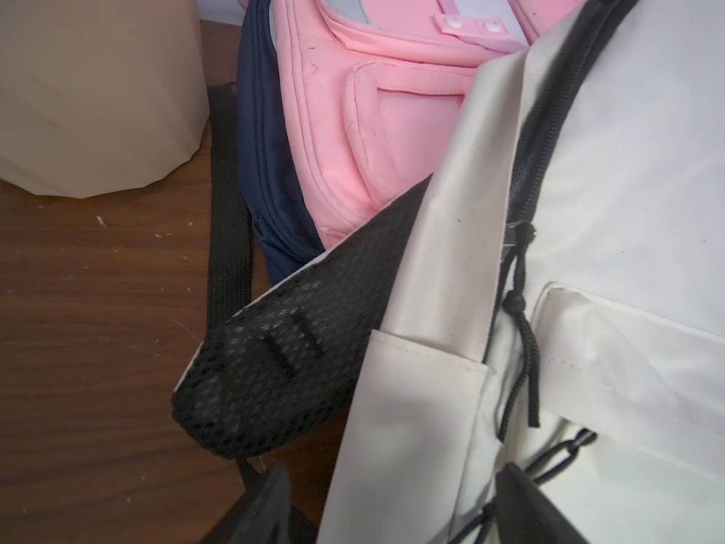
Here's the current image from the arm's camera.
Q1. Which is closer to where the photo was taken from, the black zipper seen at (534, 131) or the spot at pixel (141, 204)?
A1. the black zipper seen at (534, 131)

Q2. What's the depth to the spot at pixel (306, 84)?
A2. 7.2 inches

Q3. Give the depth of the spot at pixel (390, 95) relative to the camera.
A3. 7.4 inches

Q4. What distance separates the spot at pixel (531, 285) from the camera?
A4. 5.0 inches

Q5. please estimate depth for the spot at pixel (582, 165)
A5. 4.9 inches

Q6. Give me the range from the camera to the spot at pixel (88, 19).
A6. 5.8 inches

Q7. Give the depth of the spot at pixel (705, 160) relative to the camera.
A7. 5.3 inches

